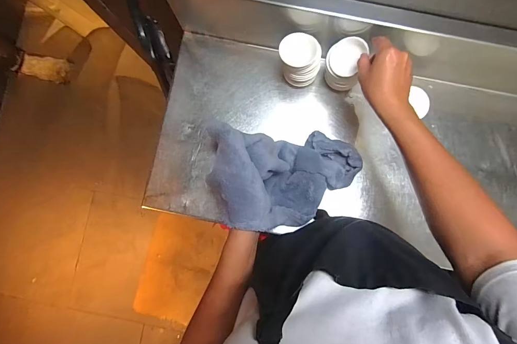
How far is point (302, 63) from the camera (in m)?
0.56
